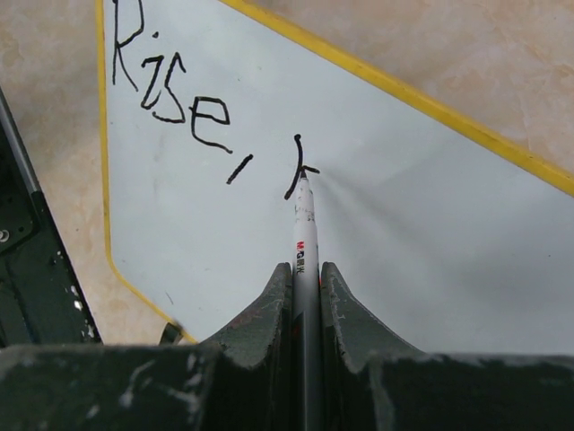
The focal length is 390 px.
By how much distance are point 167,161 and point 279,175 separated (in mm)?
92

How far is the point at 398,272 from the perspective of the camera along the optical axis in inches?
7.18

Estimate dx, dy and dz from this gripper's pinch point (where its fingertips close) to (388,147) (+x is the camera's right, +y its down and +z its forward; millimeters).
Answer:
(34, -50, 13)

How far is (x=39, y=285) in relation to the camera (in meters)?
0.438

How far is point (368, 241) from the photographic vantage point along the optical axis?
0.186 meters

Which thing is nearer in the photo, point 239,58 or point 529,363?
point 529,363

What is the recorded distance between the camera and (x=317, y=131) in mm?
180

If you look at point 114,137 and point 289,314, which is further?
point 114,137

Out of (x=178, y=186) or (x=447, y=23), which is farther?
(x=447, y=23)

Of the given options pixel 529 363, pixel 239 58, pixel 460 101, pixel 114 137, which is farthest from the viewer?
pixel 460 101

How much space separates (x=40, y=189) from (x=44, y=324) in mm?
153

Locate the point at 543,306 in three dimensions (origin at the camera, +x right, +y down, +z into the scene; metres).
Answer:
(0.105, 0.037, 0.148)

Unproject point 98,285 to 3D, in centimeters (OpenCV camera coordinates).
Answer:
(-19.7, 7.3, 42.3)

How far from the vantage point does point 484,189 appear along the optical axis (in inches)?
5.67

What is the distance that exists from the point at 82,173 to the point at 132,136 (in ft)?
0.739

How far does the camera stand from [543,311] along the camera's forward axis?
0.149m

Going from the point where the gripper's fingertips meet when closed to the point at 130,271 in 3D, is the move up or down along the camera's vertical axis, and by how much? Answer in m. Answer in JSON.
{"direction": "down", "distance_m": 0.029}

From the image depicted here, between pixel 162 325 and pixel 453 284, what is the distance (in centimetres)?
31.1

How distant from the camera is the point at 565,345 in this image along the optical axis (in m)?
0.149

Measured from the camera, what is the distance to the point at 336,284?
0.115 metres

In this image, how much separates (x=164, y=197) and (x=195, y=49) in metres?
0.110

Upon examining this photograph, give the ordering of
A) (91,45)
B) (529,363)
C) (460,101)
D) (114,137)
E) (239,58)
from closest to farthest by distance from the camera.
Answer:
(529,363)
(239,58)
(114,137)
(460,101)
(91,45)

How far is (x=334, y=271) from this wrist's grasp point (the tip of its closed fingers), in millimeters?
22

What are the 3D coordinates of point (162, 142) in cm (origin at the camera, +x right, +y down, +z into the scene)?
(-7.8, -4.6, 25.5)

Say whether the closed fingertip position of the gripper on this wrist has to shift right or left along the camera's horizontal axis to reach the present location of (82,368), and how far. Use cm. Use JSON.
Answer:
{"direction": "left", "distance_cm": 2.8}

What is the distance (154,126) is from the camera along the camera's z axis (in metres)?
0.253
